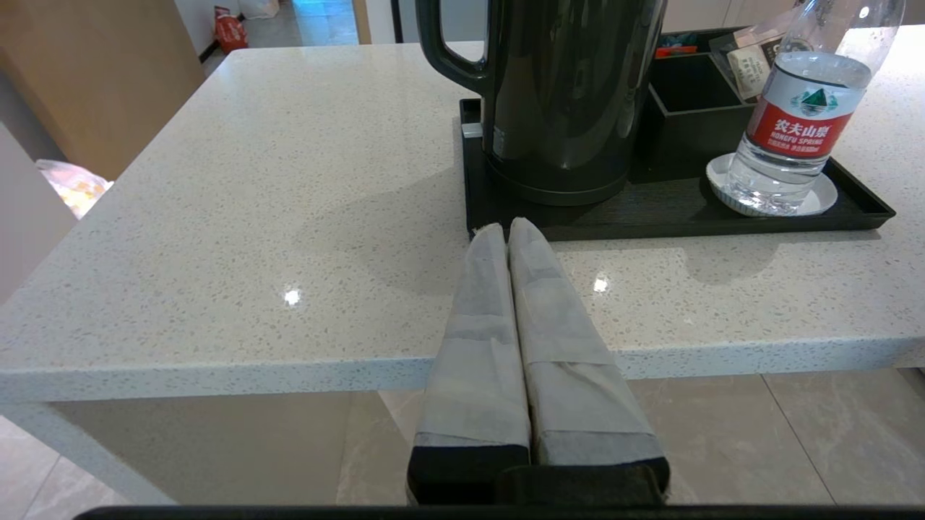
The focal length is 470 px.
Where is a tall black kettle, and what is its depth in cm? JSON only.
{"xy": [557, 78], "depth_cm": 33.3}
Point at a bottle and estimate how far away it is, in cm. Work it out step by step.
Location: (836, 42)
Opposite edges: (771, 72), (850, 117)
Size in the image = √((850 - 771)² + (117 - 72)²) = 91 px
Real size ≈ 6.0 cm
Distance from the camera = focal length × real size / size in the image = 470 × 6.0 / 91 = 31.0 cm
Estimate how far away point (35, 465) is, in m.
1.126
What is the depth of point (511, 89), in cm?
35.3
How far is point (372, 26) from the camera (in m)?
1.668
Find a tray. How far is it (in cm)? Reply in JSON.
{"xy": [666, 208], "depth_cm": 41.9}
